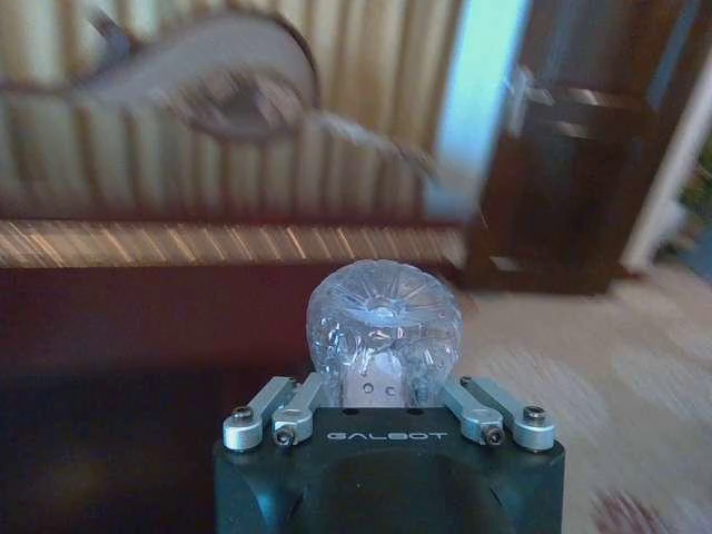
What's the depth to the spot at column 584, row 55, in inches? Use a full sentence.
The spot at column 584, row 55 is at a depth of 68.2 inches.
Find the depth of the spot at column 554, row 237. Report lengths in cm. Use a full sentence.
The distance from the camera to the spot at column 554, row 237 is 207.8 centimetres.
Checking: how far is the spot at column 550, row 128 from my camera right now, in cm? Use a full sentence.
From the viewpoint of this photo, the spot at column 550, row 128 is 184.1 centimetres away.
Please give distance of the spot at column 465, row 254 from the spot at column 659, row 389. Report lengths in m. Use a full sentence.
The spot at column 659, row 389 lies at a distance from the spot at column 465, row 254 of about 0.922 metres.
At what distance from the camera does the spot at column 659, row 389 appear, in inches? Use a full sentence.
The camera sees the spot at column 659, row 389 at a depth of 63.7 inches.
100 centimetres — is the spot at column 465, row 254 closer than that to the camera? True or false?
False.
